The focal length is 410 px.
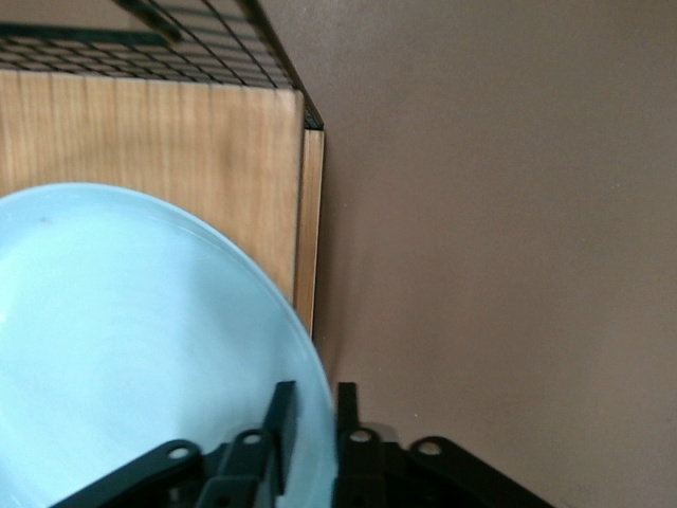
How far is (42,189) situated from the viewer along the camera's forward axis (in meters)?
0.145

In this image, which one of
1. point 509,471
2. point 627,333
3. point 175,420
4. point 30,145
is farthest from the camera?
point 509,471

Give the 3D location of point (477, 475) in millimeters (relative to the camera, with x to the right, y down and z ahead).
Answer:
(33, 53, 98)

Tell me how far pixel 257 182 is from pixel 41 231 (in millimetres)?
88

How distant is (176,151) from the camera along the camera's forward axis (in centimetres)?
14.7

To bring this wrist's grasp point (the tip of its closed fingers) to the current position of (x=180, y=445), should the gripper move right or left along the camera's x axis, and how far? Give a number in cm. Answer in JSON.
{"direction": "left", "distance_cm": 3.3}

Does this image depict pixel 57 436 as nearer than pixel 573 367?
Yes

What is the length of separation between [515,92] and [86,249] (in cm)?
30.5

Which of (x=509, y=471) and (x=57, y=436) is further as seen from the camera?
(x=509, y=471)

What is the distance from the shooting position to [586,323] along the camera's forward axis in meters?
0.351

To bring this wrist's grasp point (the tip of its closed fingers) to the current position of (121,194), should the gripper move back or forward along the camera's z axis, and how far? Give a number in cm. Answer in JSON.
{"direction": "back", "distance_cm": 1.8}

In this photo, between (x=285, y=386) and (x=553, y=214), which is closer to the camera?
(x=285, y=386)

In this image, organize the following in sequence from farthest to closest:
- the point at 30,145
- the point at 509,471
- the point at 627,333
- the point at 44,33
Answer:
1. the point at 509,471
2. the point at 627,333
3. the point at 44,33
4. the point at 30,145

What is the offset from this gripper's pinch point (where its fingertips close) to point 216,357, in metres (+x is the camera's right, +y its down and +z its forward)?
(-0.039, -0.019, 0.000)

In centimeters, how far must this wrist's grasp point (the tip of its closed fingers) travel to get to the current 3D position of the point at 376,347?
20.0

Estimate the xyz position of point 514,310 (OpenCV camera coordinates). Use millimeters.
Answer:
(149, 47, 350)

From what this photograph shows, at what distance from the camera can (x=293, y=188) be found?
14.7 centimetres

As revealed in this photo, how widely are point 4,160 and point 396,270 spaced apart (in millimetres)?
261

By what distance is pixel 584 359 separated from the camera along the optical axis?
0.358 meters

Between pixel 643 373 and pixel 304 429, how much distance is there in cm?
35.0

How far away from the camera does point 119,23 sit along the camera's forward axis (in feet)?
0.994

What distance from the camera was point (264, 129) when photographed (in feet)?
0.468

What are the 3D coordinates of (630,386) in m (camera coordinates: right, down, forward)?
(0.259, 0.117, 0.362)

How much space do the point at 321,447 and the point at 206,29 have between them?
0.975ft

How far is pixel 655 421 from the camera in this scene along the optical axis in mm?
369

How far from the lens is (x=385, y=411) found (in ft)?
1.219

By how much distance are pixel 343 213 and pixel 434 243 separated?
0.260 feet
